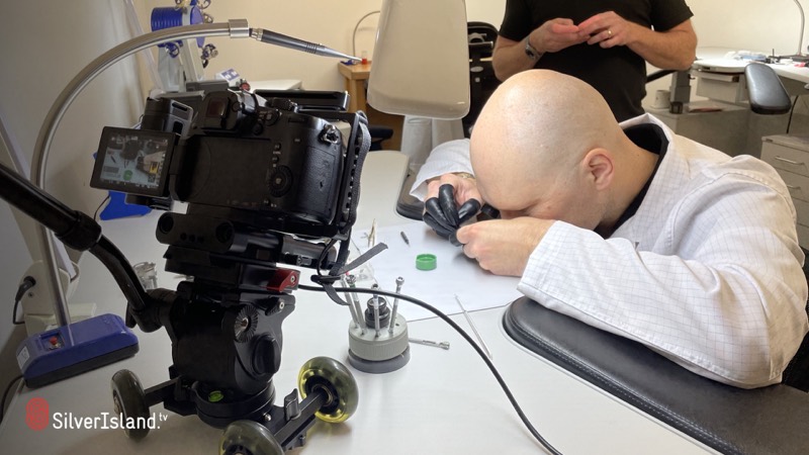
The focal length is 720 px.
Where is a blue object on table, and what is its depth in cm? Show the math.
Position in the image: (75, 349)
Edge pixels: (19, 366), (132, 333)
Span in the image = √((132 - 19)² + (366 - 333)²) = 118 px
Physical span ≈ 11.5 cm
Distance from the camera = focal length · physical span / span in the image = 720 · 11.5 / 118 = 70.2 cm
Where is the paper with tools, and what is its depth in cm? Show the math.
Position in the image: (437, 278)
Edge pixels: (354, 244), (512, 300)
Span in the image = √((512 - 354)² + (300 - 244)²) = 168 px
Physical span ≈ 19.9 cm
Distance from the camera = focal length · physical span / span in the image = 720 · 19.9 / 168 = 85.3 cm
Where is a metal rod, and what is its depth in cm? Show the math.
Position in the image: (473, 328)
Edge pixels: (455, 294), (490, 359)
Span in the image = √((490 - 455)² + (359 - 294)²) = 74 px
Physical span ≈ 7.3 cm
Distance from the camera = focal length · physical span / span in the image = 720 · 7.3 / 74 = 71.0 cm
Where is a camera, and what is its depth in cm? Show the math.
Position in the image: (241, 175)
Edge pixels: (93, 169), (358, 179)
Span in the image = √((358 - 93)² + (179 - 169)²) = 265 px
Physical span ≈ 20.5 cm
Distance from the camera = focal length · physical span / span in the image = 720 · 20.5 / 265 = 55.7 cm
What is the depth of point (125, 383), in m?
0.61
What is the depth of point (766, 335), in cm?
63.3
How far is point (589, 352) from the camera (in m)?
0.68
